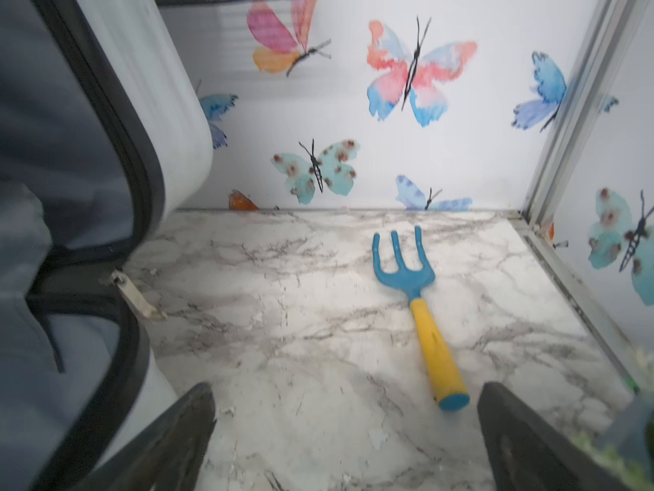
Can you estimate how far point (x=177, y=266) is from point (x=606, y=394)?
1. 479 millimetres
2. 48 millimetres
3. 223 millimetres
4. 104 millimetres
1
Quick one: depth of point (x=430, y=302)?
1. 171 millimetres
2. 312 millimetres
2
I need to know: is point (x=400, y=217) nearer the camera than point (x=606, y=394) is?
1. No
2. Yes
1
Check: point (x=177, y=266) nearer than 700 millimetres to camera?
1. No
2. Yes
2
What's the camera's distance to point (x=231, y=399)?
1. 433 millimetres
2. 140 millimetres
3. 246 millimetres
3
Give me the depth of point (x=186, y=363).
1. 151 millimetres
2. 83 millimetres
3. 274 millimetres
3
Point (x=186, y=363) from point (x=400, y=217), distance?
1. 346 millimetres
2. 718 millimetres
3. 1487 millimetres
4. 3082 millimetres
1
